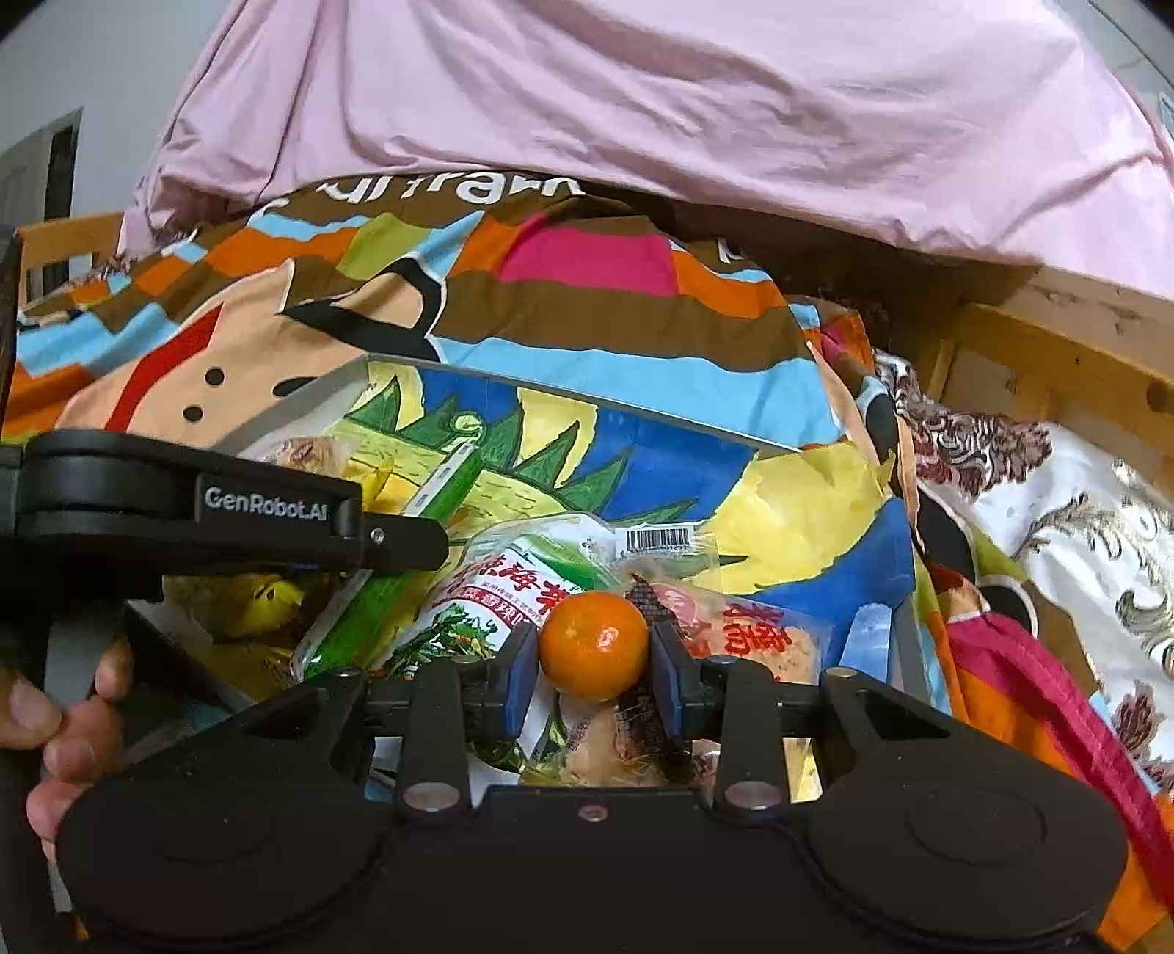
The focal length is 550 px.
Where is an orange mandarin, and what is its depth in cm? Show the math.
Position in the image: (595, 646)
Endpoints: (594, 591), (594, 702)
Size in the image = 702 - 591 = 111 px
Physical size ~ 2.8 cm
Depth = focal length * physical size / size in the image = 550 * 2.8 / 111 = 13.9 cm
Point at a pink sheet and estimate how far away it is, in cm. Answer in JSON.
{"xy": [661, 111], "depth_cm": 45.6}
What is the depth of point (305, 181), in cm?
54.7
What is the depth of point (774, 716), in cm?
7.6
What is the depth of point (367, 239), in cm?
40.7
